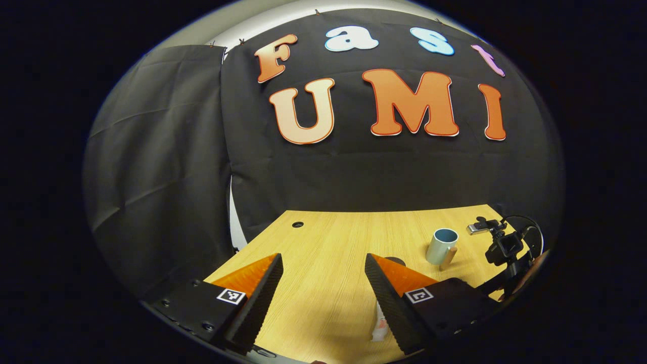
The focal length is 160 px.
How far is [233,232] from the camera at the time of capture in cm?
81.1

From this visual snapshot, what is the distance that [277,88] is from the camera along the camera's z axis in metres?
0.565

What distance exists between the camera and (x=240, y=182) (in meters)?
0.791

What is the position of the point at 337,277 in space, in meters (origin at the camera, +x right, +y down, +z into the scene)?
(0.038, 0.276, 0.361)

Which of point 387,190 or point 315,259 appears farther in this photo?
point 387,190

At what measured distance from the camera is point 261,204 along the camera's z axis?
0.817 meters

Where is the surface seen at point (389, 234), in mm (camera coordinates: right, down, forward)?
(231, 194, 509)

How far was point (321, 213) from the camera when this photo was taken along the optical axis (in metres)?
0.726

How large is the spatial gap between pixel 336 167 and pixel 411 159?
0.289 m

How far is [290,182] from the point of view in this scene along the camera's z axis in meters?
0.710

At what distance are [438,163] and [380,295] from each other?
59.9 cm

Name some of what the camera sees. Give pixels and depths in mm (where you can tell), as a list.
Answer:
- cup (442,246)
- desktop (328,237): 548 mm
- toothpaste tube (380,323)

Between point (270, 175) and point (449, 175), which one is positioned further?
point (270, 175)

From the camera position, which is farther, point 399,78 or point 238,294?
point 399,78

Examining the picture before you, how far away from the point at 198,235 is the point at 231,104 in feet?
2.560

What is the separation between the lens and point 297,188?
71.1cm

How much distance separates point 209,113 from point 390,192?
0.969 m

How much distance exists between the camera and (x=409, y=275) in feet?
0.297
